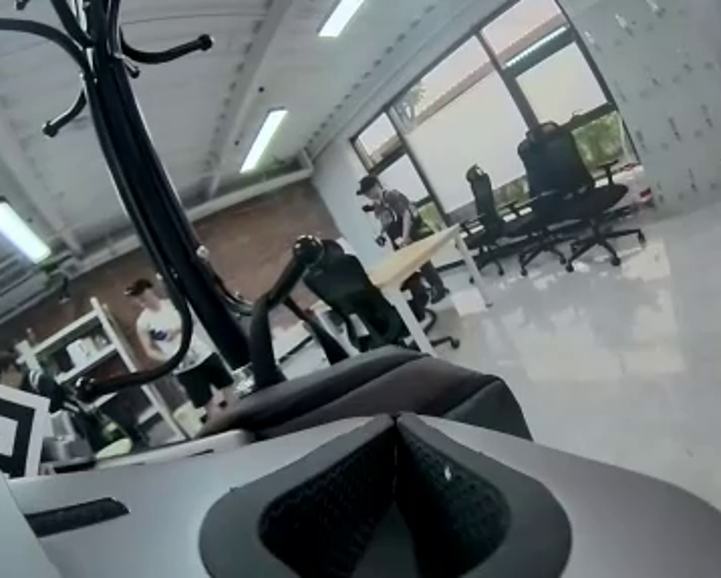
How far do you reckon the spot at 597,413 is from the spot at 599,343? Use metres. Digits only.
0.47
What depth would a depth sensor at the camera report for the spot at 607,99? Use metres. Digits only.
2.06
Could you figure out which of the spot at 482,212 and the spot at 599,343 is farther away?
spot at 482,212
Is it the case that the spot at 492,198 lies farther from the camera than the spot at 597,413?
yes
